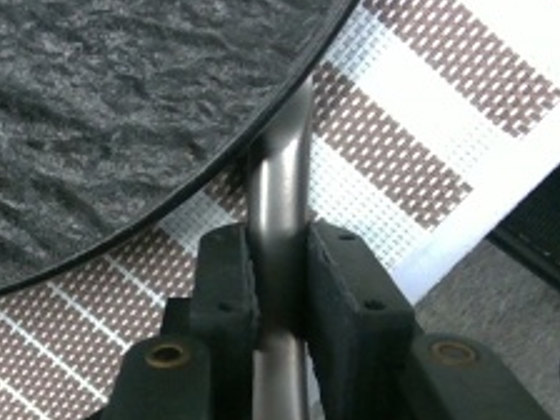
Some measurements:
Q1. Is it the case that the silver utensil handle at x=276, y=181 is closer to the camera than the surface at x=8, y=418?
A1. Yes

